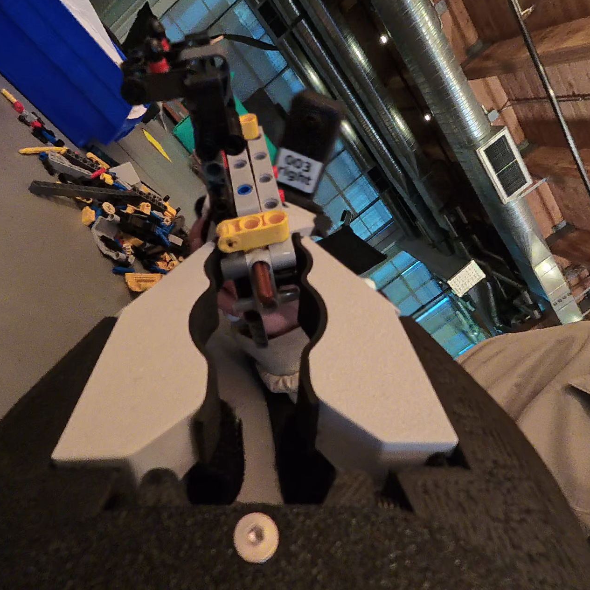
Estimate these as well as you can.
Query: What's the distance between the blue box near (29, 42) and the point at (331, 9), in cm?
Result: 558.0
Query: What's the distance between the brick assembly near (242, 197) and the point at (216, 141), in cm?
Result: 1.9
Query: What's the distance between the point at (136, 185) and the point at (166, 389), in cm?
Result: 42.6
